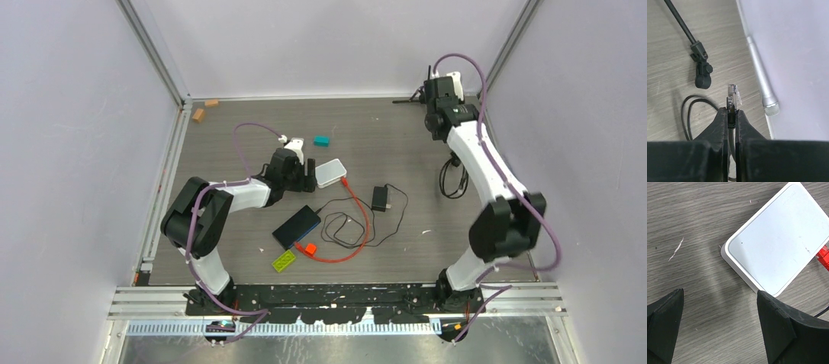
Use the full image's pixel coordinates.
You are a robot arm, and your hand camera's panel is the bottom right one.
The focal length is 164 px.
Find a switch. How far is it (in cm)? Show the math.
Pixel: (779, 239)
Opposite edges: (741, 278), (818, 205)
Size in the image = √((818 − 741)² + (278 − 205)²) = 106 px
Real size ≈ 10.4 cm
Depth = focal length × real size / size in the image = 164 × 10.4 / 106 = 16.1 cm
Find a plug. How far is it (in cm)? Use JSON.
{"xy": [827, 259], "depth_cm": 16.5}
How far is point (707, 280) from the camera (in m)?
0.162
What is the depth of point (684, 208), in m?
0.155
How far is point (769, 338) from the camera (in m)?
0.110
